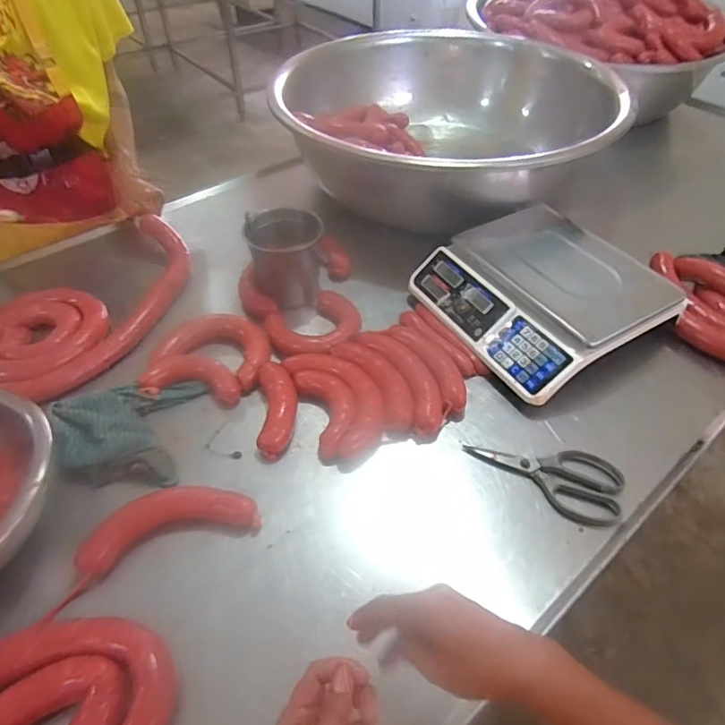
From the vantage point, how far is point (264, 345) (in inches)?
31.55

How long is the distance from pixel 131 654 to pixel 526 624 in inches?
16.48

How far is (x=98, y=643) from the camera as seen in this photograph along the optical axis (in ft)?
1.657

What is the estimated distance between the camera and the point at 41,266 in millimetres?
1134

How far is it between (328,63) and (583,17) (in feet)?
2.016

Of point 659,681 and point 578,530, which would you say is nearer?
point 578,530

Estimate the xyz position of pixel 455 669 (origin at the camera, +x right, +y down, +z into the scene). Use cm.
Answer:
(6.5, 21.6, 34.9)

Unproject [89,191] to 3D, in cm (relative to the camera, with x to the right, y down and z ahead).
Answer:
(-55.0, -34.3, 99.7)

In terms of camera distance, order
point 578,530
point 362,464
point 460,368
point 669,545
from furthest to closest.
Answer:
point 669,545, point 460,368, point 362,464, point 578,530

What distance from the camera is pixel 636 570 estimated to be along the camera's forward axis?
1.353 meters

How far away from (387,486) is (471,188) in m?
0.565

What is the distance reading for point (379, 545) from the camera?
2.044 feet

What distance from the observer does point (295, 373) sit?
2.472 feet

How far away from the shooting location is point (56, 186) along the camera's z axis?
3.123ft

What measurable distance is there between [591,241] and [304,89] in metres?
0.727

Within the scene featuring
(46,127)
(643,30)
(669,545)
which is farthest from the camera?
(669,545)

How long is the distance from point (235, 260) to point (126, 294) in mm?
289

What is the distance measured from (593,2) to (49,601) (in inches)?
64.53

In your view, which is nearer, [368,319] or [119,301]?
[368,319]

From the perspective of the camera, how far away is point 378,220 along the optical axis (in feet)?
3.555

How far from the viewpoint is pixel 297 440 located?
2.335ft

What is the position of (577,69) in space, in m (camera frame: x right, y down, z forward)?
(0.459, -0.625, 1.057)
